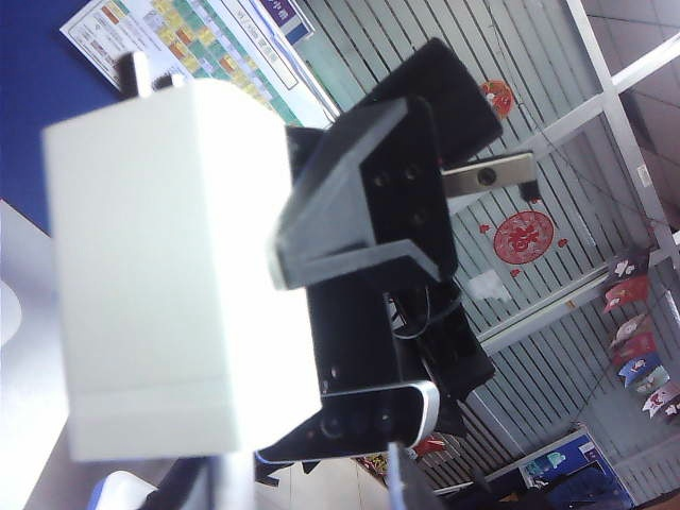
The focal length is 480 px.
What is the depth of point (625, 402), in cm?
306.2
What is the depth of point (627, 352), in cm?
284.6
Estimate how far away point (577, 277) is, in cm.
257.3
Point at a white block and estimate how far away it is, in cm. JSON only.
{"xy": [189, 356], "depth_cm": 8.2}
